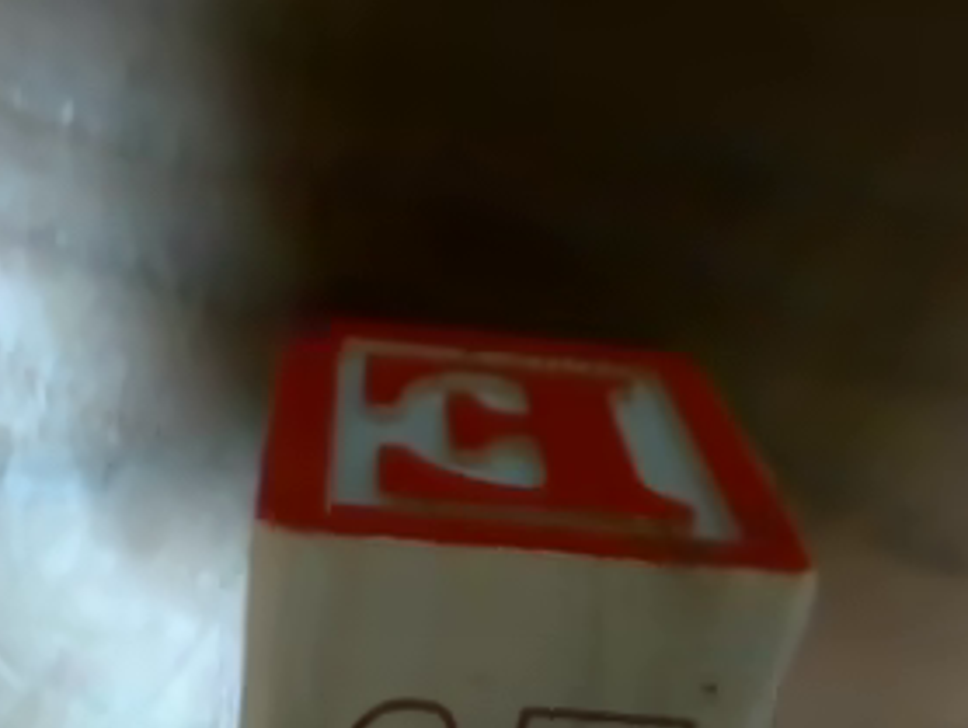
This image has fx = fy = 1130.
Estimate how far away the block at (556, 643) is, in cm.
6.3
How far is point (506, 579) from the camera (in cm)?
6.1
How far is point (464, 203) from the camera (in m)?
0.08
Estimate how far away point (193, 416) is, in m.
0.09
